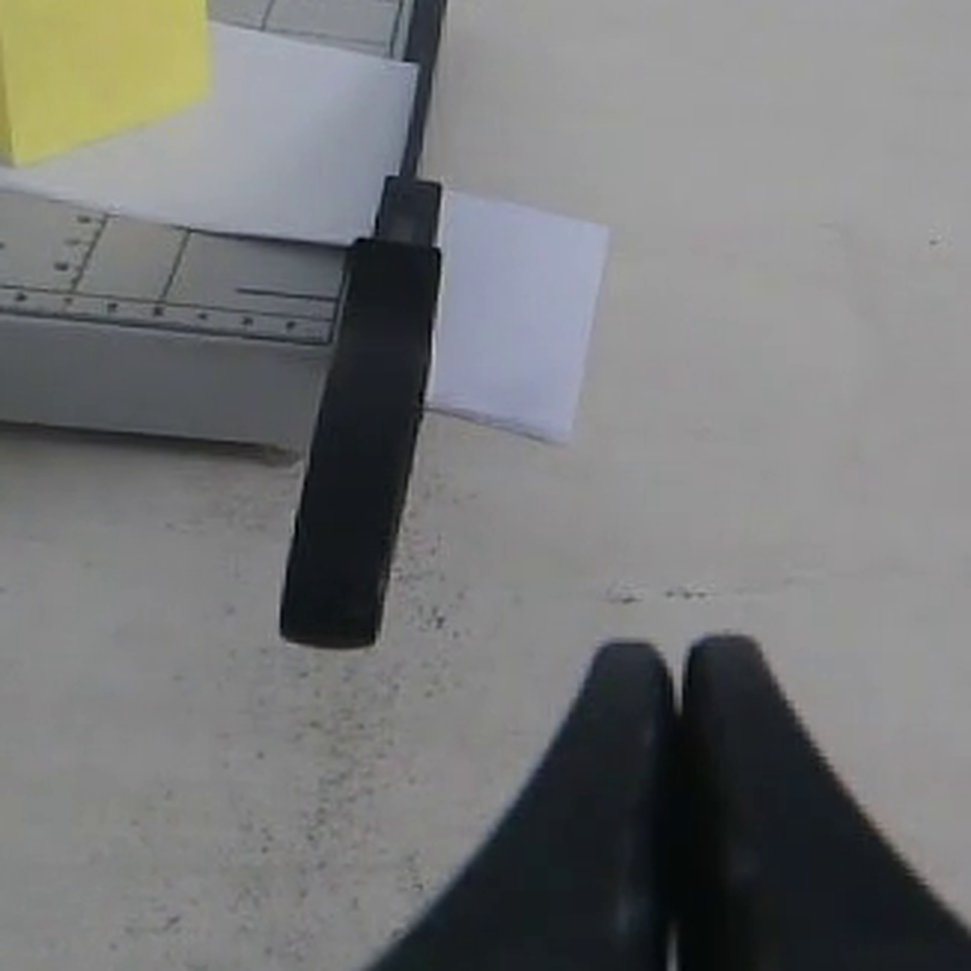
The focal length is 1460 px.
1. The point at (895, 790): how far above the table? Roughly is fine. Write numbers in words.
zero centimetres
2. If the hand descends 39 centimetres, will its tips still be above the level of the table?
no
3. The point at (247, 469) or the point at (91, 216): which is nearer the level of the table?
the point at (247, 469)
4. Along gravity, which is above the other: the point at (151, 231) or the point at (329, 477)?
the point at (329, 477)
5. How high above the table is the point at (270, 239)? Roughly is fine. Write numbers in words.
four centimetres
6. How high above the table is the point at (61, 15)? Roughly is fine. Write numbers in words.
eight centimetres
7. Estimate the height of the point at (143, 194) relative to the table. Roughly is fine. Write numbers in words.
four centimetres
